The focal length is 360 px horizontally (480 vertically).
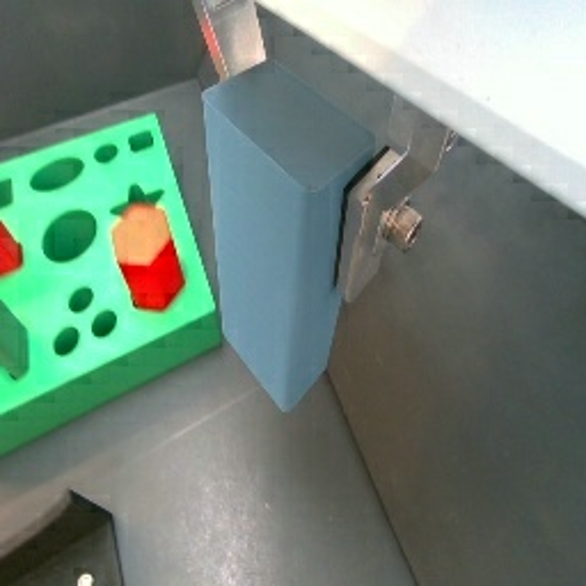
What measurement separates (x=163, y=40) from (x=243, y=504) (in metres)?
0.472

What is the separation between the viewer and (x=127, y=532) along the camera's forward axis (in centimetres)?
28.9

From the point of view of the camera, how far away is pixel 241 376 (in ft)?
1.142

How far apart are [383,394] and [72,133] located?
477 mm

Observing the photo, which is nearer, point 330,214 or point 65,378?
point 330,214

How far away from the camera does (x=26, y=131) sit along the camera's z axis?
0.480 metres

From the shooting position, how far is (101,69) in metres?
0.486

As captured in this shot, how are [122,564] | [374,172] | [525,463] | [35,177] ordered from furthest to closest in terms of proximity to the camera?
1. [35,177]
2. [122,564]
3. [525,463]
4. [374,172]

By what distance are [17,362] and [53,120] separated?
1.051ft

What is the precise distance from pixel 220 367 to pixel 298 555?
5.65 inches

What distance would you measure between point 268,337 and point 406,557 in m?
0.227

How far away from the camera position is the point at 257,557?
0.285 metres

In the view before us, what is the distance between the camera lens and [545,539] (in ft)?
0.735

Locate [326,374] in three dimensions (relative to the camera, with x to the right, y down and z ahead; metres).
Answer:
(0.039, 0.060, 0.351)

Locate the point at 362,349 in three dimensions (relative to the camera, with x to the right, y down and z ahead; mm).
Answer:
(69, 38, 321)

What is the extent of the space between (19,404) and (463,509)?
0.344 metres

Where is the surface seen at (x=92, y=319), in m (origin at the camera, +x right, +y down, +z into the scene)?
(-0.170, 0.017, 0.312)

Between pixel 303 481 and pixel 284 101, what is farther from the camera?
pixel 303 481

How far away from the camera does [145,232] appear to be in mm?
290

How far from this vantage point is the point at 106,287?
327 mm

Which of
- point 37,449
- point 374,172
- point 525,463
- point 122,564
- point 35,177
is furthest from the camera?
point 35,177

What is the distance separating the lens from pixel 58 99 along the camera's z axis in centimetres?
47.9

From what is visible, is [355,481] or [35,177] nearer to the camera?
[355,481]
